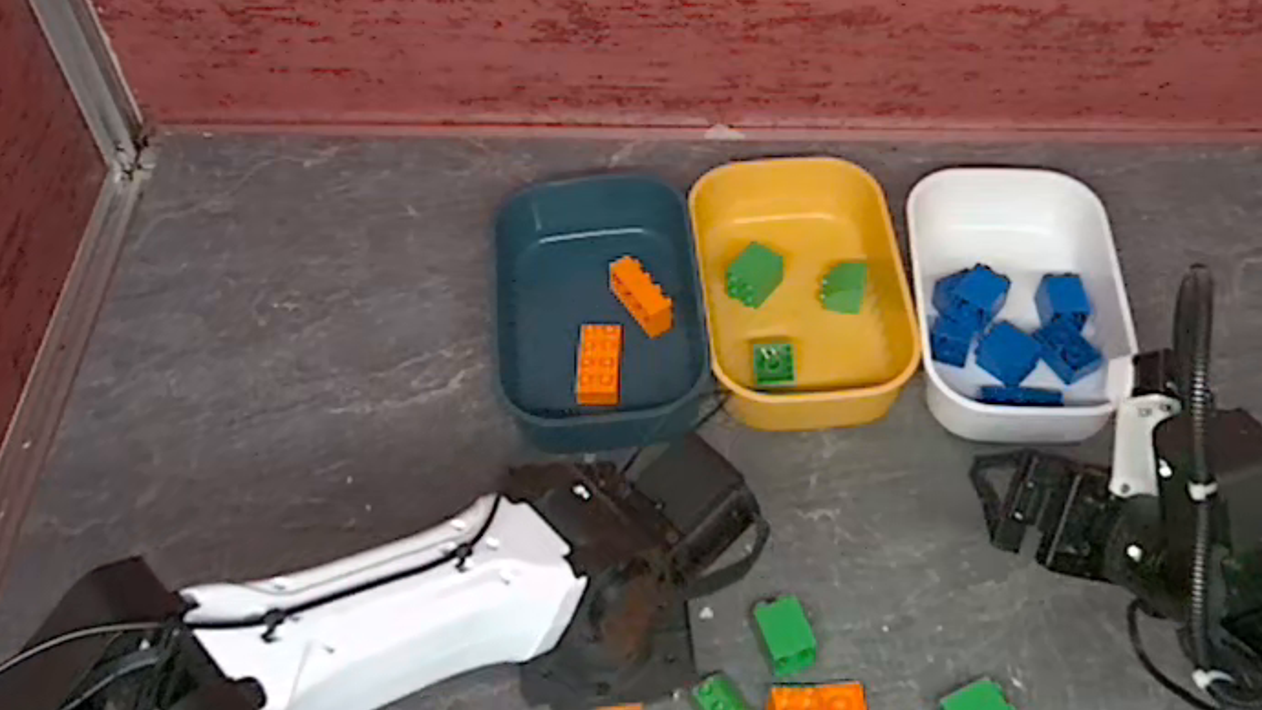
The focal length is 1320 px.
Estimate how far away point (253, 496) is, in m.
1.00
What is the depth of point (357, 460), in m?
1.03
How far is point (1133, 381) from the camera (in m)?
0.82
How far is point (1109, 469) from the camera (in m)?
0.80
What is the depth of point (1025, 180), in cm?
112.0
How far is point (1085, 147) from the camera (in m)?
1.24
